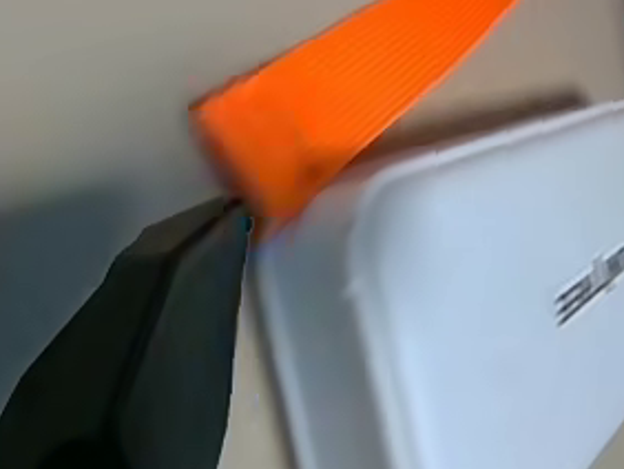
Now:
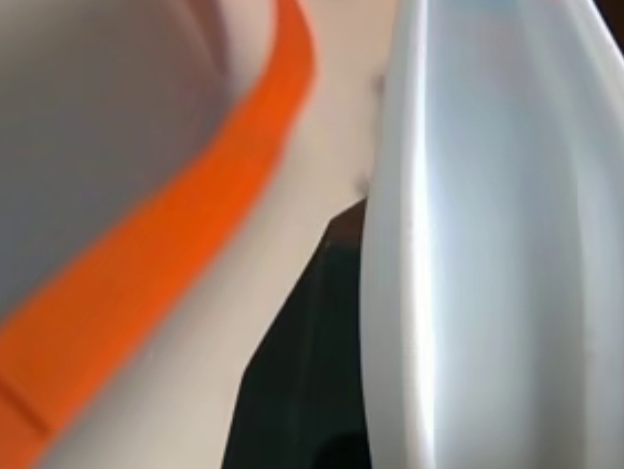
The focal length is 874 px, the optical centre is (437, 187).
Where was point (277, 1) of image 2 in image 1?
out of view
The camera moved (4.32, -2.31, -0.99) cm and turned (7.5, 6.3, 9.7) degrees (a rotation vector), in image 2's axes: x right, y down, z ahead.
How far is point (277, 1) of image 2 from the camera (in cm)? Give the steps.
Same point in image 1: out of view, so can't triangulate
Estimated depth: about 34.3 cm
